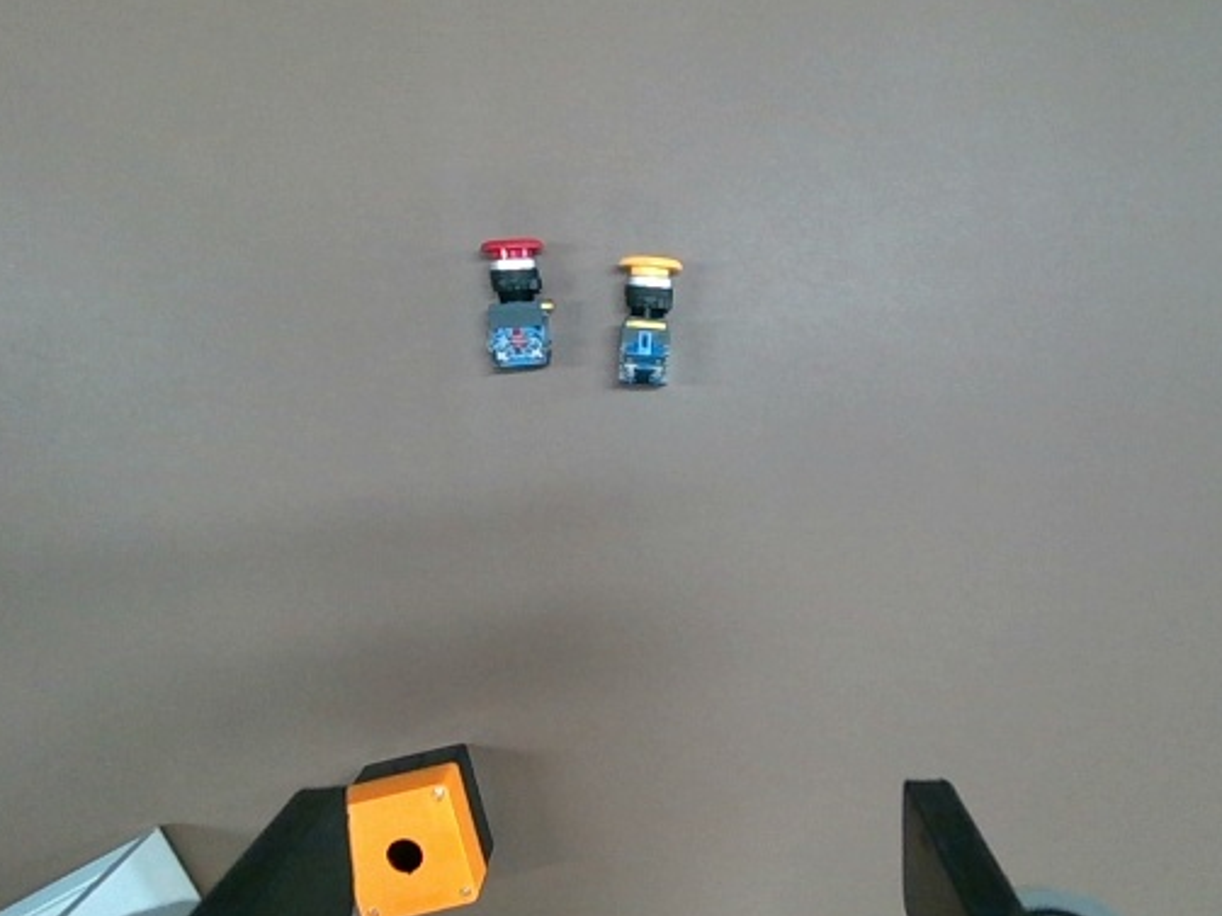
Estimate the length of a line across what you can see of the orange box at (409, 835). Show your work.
Actual size ≈ 8.4 cm
Edge pixels: (396, 777), (427, 914)
Apparent size = sqrt((427 - 396)^2 + (914 - 777)^2) = 140 px
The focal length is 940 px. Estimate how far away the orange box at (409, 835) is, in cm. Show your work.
Distance from the camera = focal length * actual size / apparent size = 940 * 8.4 / 140 = 56.4 cm
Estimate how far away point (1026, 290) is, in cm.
60.1
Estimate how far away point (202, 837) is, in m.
0.624
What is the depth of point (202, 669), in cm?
61.2
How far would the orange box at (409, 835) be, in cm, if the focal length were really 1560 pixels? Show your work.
Distance from the camera = focal length * actual size / apparent size = 1560 * 8.4 / 140 = 93.6 cm
